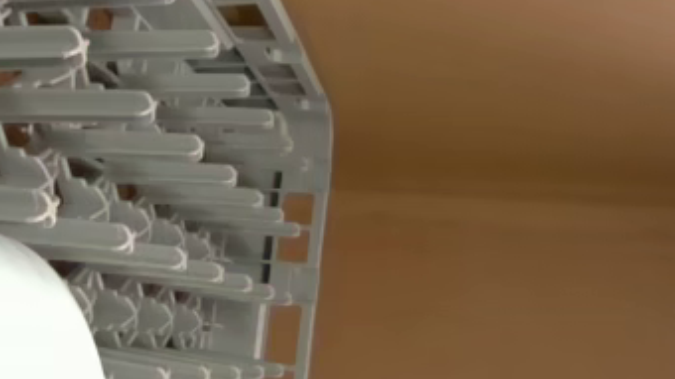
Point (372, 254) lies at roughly 711 millimetres from the camera.
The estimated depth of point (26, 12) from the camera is 273 millimetres.
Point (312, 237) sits 541 millimetres from the camera.
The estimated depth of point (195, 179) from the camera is 343 millimetres.
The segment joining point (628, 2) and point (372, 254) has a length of 389 millimetres.
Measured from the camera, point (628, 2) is 387 millimetres away.
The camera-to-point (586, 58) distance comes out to 447 millimetres.
